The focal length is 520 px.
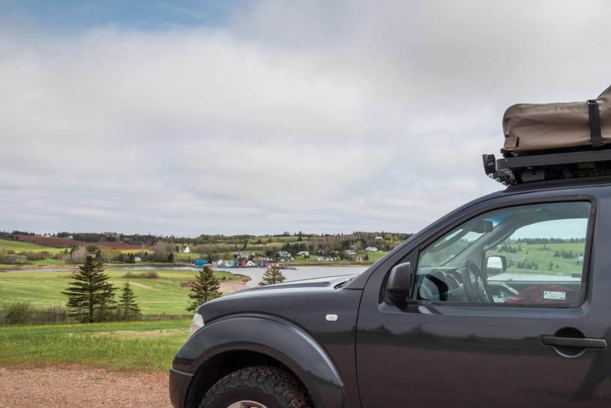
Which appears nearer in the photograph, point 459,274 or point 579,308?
point 579,308

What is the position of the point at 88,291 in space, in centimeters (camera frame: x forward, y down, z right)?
(6431, 1082, -2684)

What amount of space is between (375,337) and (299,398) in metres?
0.62

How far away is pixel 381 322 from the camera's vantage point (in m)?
2.87

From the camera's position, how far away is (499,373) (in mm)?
2549

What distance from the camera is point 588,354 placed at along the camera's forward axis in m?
2.36

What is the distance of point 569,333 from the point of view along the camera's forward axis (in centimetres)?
242

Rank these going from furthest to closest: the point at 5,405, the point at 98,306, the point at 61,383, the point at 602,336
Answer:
the point at 98,306, the point at 61,383, the point at 5,405, the point at 602,336

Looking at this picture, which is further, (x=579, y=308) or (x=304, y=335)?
(x=304, y=335)

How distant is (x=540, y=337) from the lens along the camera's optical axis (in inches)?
97.2

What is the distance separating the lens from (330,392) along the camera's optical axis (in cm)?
294

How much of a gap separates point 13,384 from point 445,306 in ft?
21.6

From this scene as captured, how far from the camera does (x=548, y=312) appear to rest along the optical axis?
2512 mm

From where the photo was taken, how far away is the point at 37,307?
57.3 meters

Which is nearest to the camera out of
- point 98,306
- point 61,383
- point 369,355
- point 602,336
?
point 602,336

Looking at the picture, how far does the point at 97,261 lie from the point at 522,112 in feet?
229

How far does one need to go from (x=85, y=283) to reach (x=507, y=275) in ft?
224

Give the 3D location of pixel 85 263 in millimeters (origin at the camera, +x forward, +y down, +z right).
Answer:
(65250, 7471, -27605)

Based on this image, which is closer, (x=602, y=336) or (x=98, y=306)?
(x=602, y=336)

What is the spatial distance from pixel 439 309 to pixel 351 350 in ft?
1.80

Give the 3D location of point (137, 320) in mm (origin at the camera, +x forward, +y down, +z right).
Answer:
(53938, 12042, -17384)

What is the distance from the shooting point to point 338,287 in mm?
3248

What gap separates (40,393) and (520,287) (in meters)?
6.05
